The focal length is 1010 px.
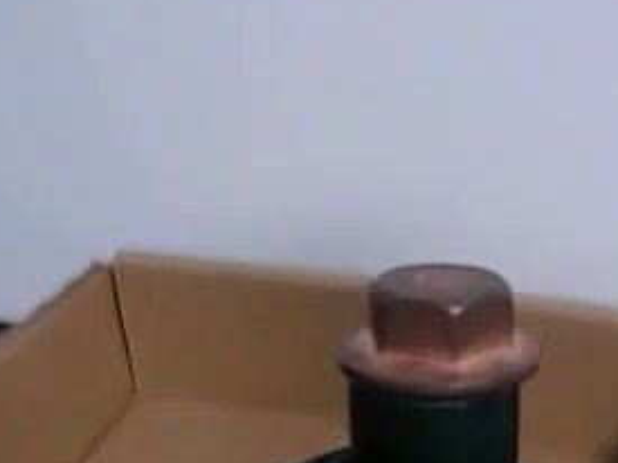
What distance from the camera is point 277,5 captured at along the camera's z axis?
261 mm

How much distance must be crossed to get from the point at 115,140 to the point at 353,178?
2.65 inches

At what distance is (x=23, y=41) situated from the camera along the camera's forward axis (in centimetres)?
29.1

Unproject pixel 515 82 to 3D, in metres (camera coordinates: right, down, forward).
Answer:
(0.050, -0.037, 0.247)

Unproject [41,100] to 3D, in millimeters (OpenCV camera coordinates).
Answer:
(-71, -35, 297)

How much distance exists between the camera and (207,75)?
0.904ft

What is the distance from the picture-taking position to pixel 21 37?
0.952 ft

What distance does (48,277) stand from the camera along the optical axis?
32.2 cm

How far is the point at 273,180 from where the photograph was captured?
0.282 meters

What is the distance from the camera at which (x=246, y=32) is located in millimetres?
267

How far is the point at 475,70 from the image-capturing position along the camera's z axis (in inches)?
9.81

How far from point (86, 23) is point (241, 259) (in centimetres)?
7.2

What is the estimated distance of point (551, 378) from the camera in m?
0.232

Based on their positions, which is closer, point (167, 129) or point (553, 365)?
point (553, 365)

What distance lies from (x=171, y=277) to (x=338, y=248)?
0.155 ft

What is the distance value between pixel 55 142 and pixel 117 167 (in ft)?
0.061

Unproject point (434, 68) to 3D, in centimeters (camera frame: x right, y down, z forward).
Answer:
(3.1, -4.0, 25.3)

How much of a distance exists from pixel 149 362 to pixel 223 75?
0.252 ft

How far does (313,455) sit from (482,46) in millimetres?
107
